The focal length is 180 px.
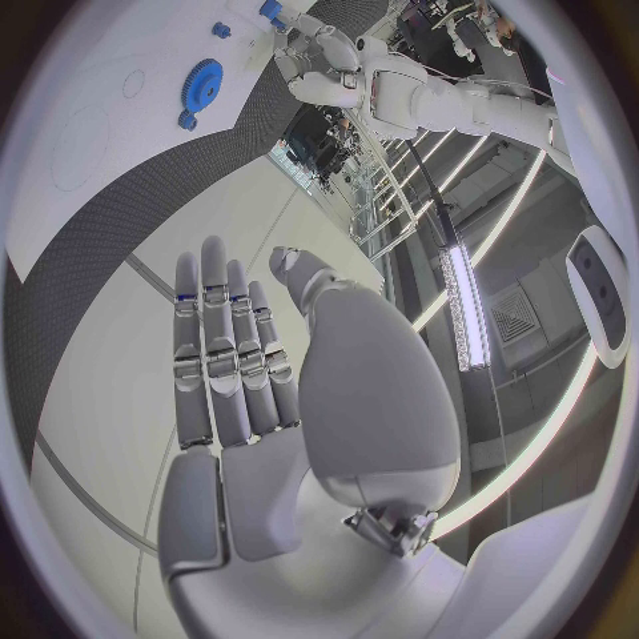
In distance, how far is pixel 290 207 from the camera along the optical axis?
4.009ft

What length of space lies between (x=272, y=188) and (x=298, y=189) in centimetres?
19.8

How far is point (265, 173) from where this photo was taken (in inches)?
43.62

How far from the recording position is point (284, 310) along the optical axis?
128.0 cm

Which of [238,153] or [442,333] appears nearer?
[238,153]

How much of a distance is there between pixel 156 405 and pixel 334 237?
151.5 centimetres

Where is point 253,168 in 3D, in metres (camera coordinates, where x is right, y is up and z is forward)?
(-0.422, 0.849, 1.061)

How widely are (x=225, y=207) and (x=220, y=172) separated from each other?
2.558 ft

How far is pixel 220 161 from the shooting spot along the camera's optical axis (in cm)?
32.6

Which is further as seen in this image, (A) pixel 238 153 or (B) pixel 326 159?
(B) pixel 326 159

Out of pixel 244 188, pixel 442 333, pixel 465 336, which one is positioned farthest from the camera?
pixel 442 333

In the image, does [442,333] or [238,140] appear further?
[442,333]

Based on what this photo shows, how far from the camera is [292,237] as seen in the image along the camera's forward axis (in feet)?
4.121

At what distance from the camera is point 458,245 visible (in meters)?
0.525

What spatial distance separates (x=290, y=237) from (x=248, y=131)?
0.927 m

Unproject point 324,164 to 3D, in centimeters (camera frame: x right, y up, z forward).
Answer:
(11.2, 132.4, 166.1)

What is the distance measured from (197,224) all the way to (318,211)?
86.5 centimetres

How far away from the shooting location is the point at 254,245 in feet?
3.729

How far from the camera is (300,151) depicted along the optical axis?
1505mm

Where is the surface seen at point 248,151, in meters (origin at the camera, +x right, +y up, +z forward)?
(-0.192, 0.395, 0.423)

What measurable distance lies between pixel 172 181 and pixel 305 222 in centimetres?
114.8

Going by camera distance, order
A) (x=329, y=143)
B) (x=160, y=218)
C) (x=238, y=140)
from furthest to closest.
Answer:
(x=329, y=143)
(x=238, y=140)
(x=160, y=218)

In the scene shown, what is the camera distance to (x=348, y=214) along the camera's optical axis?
328.9 centimetres
